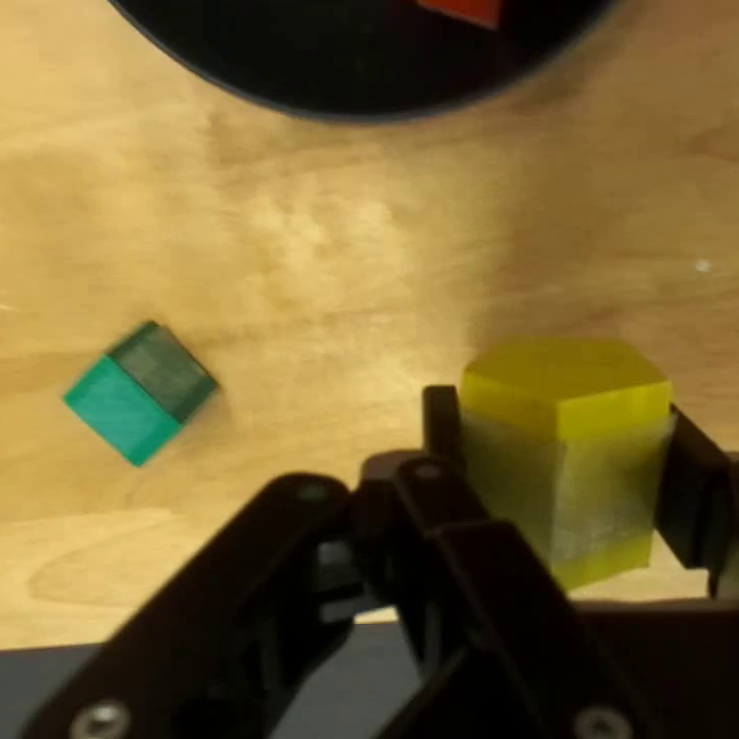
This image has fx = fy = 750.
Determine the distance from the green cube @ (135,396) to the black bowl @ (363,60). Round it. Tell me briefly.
Just about 5 inches.
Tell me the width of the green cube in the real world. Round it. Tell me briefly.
Close to 2 inches.
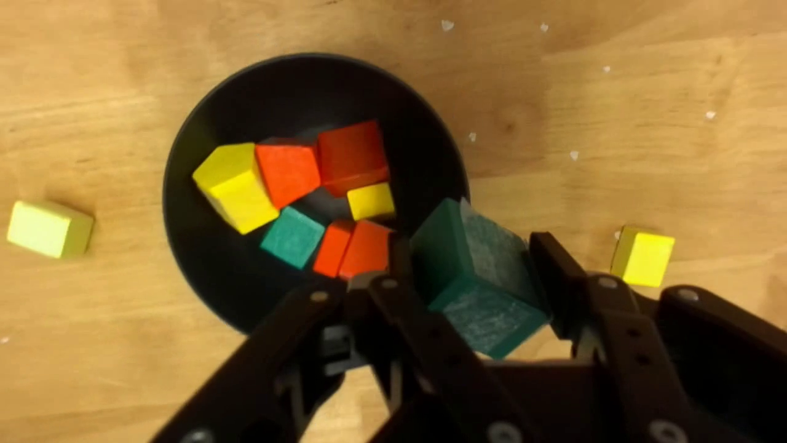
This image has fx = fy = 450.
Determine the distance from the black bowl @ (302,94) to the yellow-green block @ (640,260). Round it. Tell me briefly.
Just about 10 inches.
